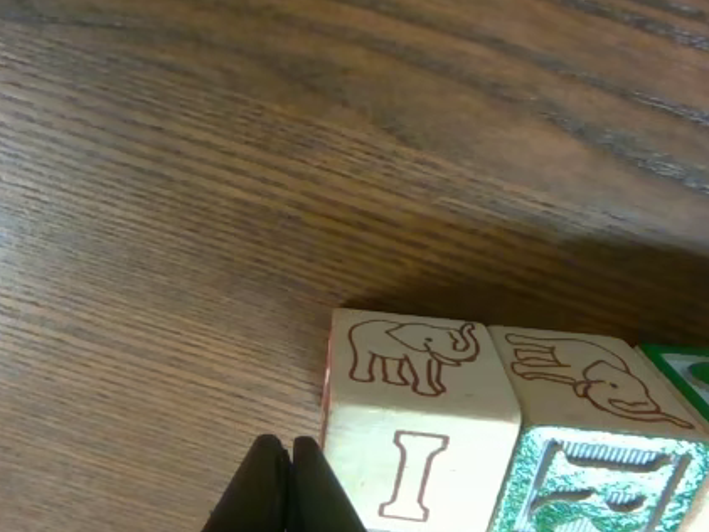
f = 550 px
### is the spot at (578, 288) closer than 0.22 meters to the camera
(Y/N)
Y.

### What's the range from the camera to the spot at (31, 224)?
It's roughly 0.105 meters from the lens.

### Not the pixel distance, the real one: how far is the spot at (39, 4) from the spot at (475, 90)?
Approximately 0.078 meters.

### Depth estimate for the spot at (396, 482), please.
I'd estimate 0.092 meters.

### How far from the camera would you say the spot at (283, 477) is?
0.078 meters.

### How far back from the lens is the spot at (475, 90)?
I'd say 0.098 meters.

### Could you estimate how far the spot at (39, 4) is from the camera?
Approximately 0.089 meters.

